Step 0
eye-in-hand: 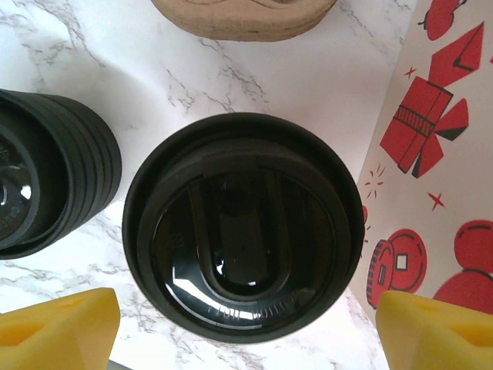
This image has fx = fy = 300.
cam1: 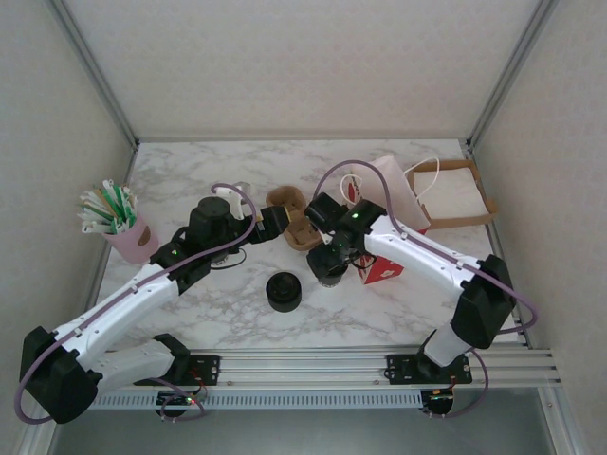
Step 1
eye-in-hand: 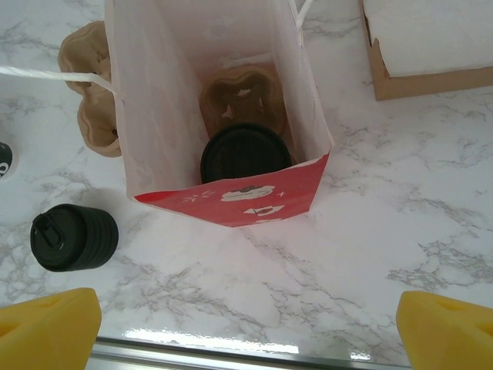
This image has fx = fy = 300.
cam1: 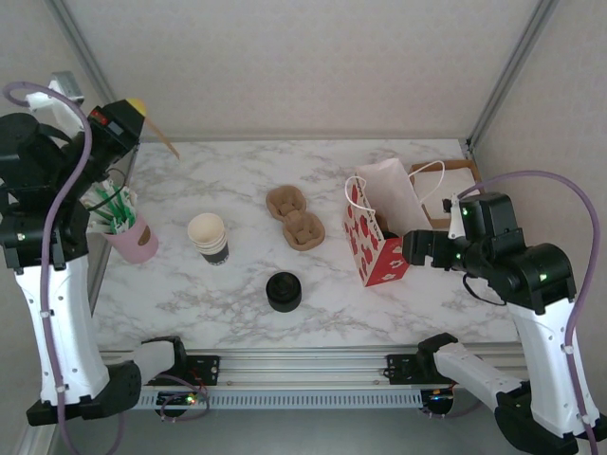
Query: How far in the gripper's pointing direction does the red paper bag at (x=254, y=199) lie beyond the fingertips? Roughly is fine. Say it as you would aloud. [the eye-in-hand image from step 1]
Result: fourteen centimetres
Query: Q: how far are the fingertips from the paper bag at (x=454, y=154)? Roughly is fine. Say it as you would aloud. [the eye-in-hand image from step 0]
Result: eleven centimetres
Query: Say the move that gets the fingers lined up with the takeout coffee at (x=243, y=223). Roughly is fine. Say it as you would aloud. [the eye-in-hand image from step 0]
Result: left zero centimetres, up two centimetres
